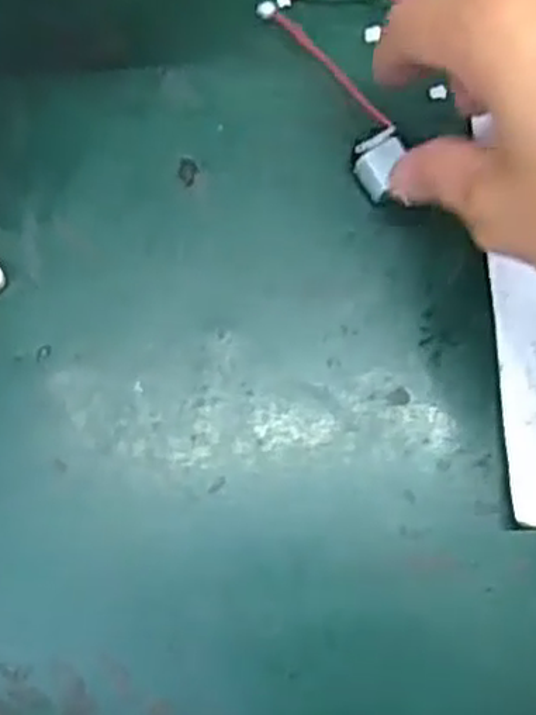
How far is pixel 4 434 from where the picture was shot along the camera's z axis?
1.086ft

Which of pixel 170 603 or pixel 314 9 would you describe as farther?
pixel 314 9

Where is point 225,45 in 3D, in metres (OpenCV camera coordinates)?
(-0.016, -0.115, 0.355)

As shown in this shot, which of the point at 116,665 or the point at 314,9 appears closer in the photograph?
the point at 116,665

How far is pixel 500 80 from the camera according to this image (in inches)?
9.11

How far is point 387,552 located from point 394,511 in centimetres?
1.5

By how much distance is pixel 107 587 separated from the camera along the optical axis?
0.323 meters

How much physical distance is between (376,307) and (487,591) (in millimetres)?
111

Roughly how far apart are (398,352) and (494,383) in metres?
0.036

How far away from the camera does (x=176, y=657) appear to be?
319 millimetres

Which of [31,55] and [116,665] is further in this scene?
[31,55]

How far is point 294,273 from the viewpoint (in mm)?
343

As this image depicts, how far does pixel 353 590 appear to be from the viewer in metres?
0.325

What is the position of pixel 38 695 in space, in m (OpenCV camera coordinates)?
(-0.082, 0.121, 0.316)

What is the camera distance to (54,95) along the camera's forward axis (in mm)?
352

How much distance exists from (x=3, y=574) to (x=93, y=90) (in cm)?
18.2

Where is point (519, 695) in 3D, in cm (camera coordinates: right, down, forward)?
(9.0, 12.0, 31.7)

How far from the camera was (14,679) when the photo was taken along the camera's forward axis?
317mm

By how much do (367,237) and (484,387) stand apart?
7.0 cm

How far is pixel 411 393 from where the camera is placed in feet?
1.100

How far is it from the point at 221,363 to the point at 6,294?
0.082 m
